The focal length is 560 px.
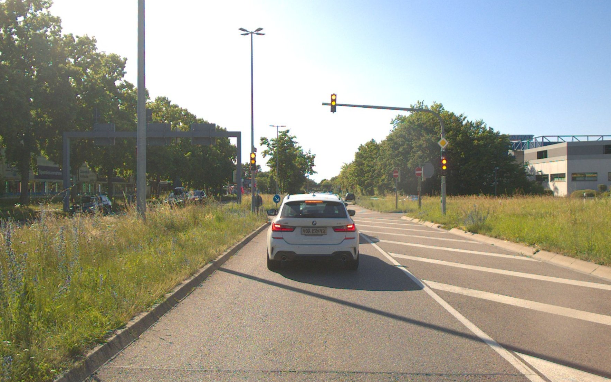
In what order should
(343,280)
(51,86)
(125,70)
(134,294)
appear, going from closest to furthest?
(134,294)
(343,280)
(51,86)
(125,70)

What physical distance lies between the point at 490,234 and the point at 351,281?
1001cm

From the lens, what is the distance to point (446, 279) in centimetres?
999

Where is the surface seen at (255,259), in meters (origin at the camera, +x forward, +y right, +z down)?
(12.68, -1.14, 1.48)

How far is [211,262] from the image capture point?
1131 cm

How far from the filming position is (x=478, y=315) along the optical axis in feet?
23.1

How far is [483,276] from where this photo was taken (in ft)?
34.1

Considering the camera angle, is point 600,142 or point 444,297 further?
point 600,142

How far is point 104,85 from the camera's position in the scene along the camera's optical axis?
62.7 m

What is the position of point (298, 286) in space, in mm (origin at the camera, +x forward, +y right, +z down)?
(9235, -109, 1500)

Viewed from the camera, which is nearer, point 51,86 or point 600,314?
point 600,314

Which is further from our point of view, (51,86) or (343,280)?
(51,86)

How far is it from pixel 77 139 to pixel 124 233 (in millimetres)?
37253

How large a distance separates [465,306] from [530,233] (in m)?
10.0

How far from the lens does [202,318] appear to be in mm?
6866

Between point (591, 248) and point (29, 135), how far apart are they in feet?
143

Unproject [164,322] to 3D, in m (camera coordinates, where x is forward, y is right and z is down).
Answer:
(6.72, -1.69, 1.49)

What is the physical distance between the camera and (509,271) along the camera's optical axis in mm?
11041

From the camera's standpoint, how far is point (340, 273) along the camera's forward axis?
1055cm

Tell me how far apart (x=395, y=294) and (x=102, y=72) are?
176 ft

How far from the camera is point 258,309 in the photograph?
735 centimetres

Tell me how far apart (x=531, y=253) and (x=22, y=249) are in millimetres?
11781

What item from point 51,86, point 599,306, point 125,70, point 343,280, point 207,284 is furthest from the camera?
point 125,70
